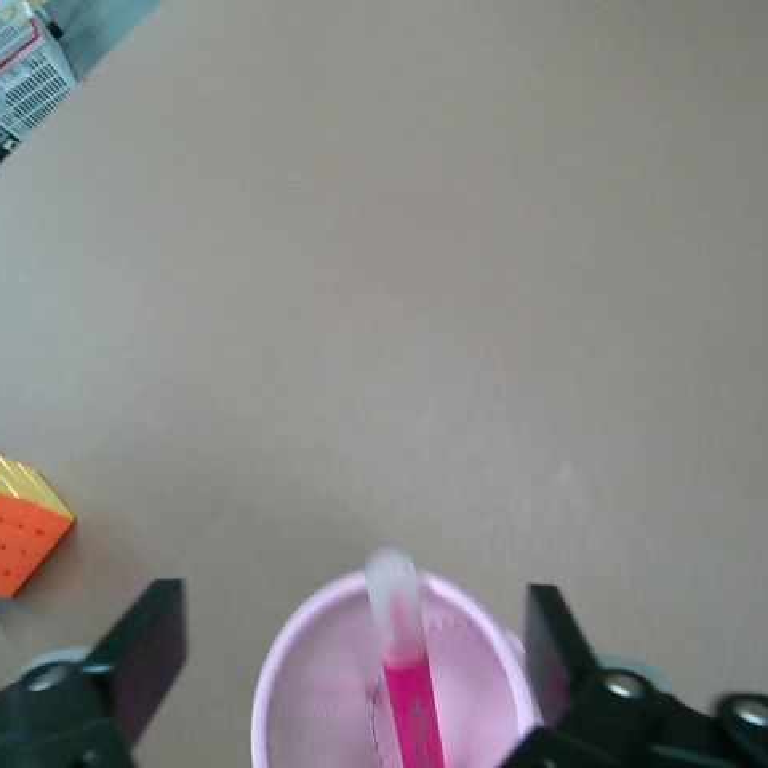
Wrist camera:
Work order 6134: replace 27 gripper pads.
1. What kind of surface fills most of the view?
A plain, brownish-grey flat surface
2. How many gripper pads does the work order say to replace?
The work order says to replace 27 gripper pads.
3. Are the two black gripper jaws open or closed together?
The gripper jaws are open, with a wide gap between them.
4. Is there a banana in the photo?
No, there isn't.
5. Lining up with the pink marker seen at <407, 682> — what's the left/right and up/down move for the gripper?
Right by 1.4 centimetres, down by 3.5 centimetres.
